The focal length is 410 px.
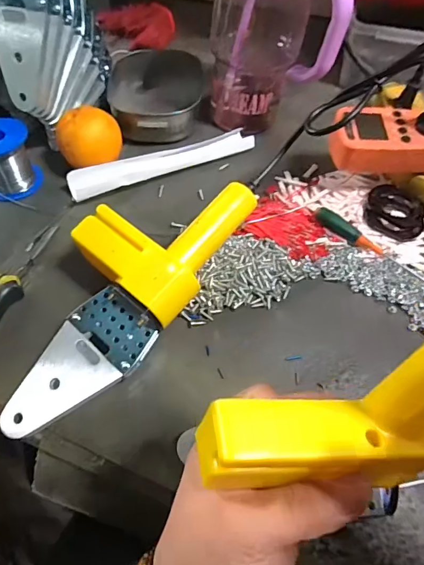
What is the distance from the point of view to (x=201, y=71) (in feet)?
1.810

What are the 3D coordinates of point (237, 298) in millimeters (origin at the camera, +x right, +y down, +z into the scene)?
(22, 15, 377)

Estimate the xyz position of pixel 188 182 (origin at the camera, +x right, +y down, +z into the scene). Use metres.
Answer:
(-0.029, -0.116, 0.473)

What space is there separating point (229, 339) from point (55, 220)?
0.729 feet

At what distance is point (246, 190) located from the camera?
373 millimetres

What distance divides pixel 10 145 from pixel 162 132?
18.0 cm

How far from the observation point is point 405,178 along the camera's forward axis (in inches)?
17.97

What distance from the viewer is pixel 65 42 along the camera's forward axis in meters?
0.420

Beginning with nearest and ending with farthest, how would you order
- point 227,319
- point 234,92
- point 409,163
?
point 227,319
point 409,163
point 234,92

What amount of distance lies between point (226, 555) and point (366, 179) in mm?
423

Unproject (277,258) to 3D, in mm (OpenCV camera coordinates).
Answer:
(62, -23, 403)

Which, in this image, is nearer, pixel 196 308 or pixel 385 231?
pixel 196 308

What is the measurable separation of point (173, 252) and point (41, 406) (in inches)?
6.33

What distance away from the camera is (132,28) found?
2.086 ft

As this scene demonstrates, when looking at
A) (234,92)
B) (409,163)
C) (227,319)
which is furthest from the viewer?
(234,92)

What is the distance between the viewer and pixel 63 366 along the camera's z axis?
0.311 m

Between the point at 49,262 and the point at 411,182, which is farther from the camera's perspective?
the point at 411,182

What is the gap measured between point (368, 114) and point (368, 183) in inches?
2.85

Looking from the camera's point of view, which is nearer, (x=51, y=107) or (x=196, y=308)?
(x=196, y=308)

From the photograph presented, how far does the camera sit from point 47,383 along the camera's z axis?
305 millimetres

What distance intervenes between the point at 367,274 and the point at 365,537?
0.731 feet

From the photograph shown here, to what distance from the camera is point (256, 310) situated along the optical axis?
37.7cm

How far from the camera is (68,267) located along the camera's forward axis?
394mm
